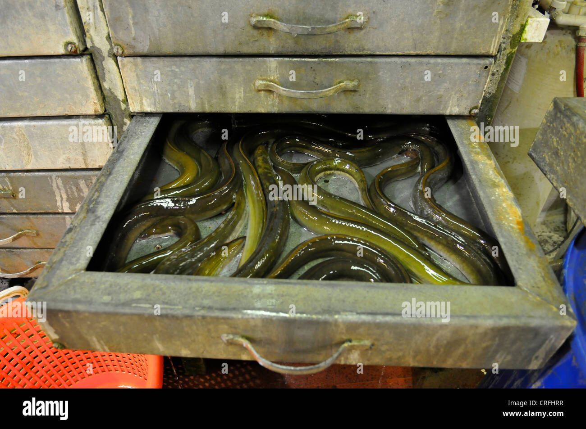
1. Quick one: pixel [274, 324] or pixel [447, 172], which is farther out from the camera?
Pixel [447, 172]
2. the depth at the metal drawer handle near [294, 368]?
561 mm
3. Could you estimate how far the metal tray near [316, 302] is from the camera?
560 mm
4. What's the 3D distance the metal drawer handle near [294, 368] to the metal tray near [316, 302]?
71 mm
5. Camera-to-pixel [326, 242] range?
689 mm
6. Checking: how far is pixel [173, 86] from my camera right now?
744 mm
